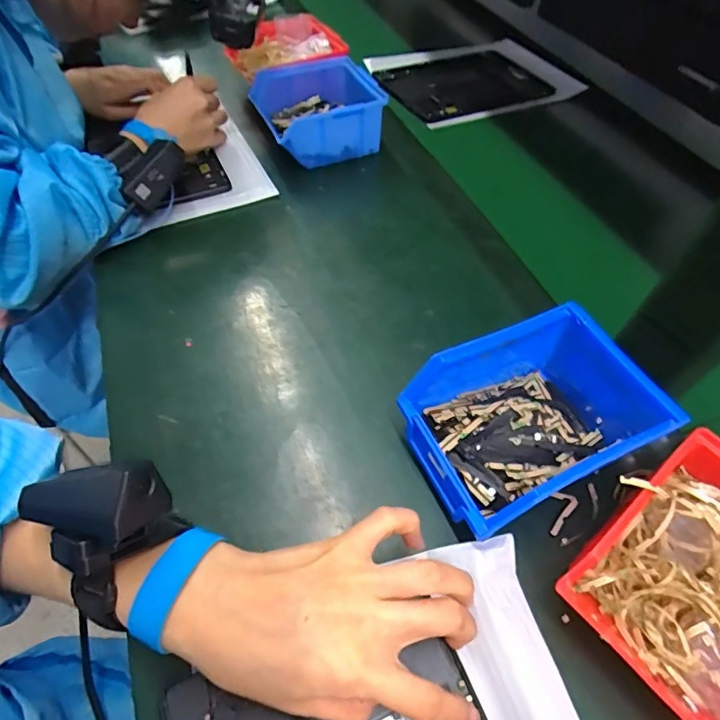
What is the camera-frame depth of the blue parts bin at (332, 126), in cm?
56.5
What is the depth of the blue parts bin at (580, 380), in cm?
31.7
